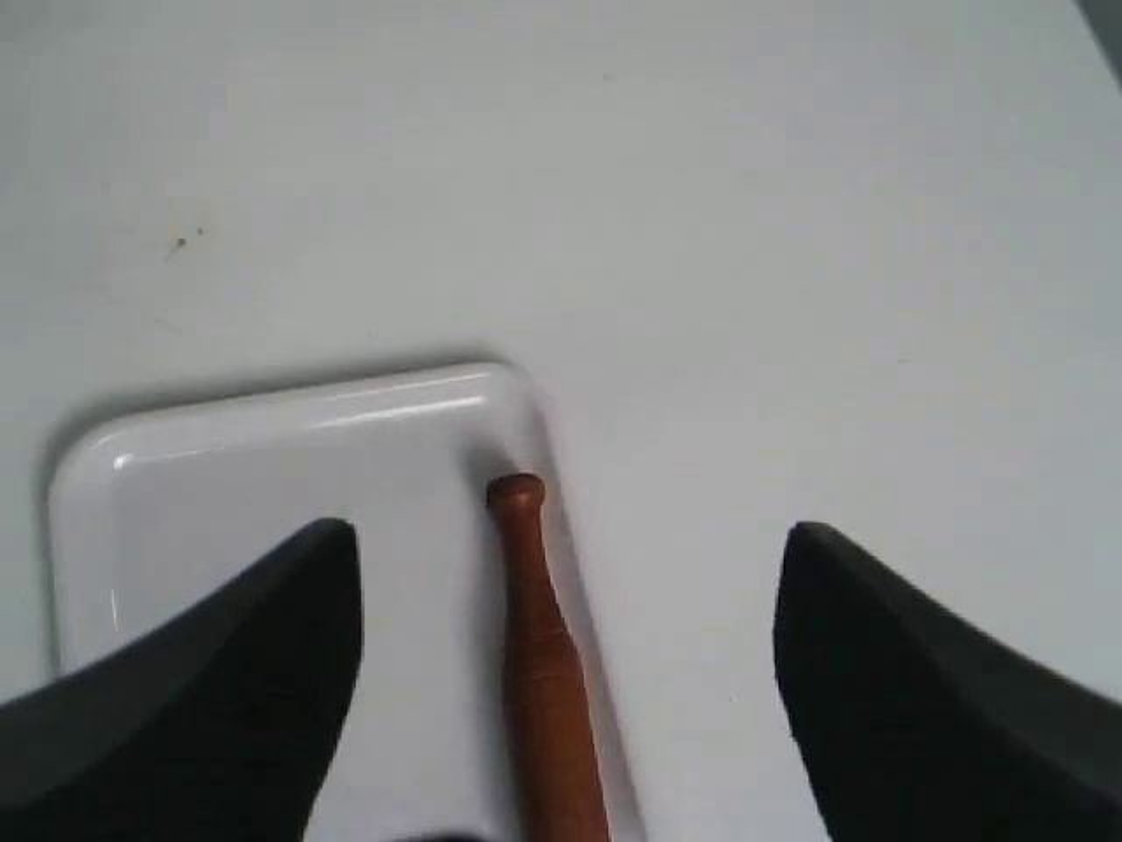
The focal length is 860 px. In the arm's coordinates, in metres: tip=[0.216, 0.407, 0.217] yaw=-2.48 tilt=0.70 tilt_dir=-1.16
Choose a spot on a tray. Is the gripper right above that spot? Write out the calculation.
Tray: pixel (265, 456)
Where the gripper would land: (424, 652)
Error right in the image ≈ -0.068 m
Error up in the image ≈ 0.075 m
Image right, in the arm's axes = (cos(yaw), sin(yaw)) = (cos(-2.48), sin(-2.48)) = (-0.789, -0.614)
Image up, in the arm's axes = (-sin(yaw), cos(yaw)) = (0.614, -0.789)
Move = error right * image right + error up * image up = -0.068 * (-0.789, -0.614) + 0.075 * (0.614, -0.789) = (0.100, -0.017) m
Target = tip + move = (0.216, 0.407) + (0.100, -0.017) = (0.316, 0.390) m
Length of the move = sqrt(0.100^2 + (-0.017)^2) = 0.101 m
Lined up (within 0.02 m)? 0.101 >= 0.02, so no
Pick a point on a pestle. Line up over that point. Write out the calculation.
Pestle: pixel (540, 667)
Where the gripper would land: (424, 652)
Error right in the image ≈ 0.041 m
Error up in the image ≈ -0.005 m
Image right, in the arm's axes = (cos(yaw), sin(yaw)) = (cos(-2.48), sin(-2.48)) = (-0.789, -0.614)
Image up, in the arm's axes = (-sin(yaw), cos(yaw)) = (0.614, -0.789)
Move = error right * image right + error up * image up = 0.041 * (-0.789, -0.614) + (-0.005) * (0.614, -0.789) = (-0.035, -0.021) m
Target = tip + move = (0.216, 0.407) + (-0.035, -0.021) = (0.181, 0.386) m
Length of the move = sqrt((-0.035)^2 + (-0.021)^2) = 0.041 m
Lined up already (within 0.02 m)? 0.041 >= 0.02, so no
